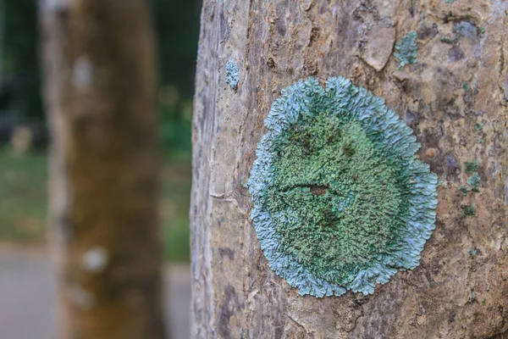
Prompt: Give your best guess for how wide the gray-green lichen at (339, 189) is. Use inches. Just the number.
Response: 2.6

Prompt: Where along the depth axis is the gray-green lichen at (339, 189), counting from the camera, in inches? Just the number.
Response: 11.0

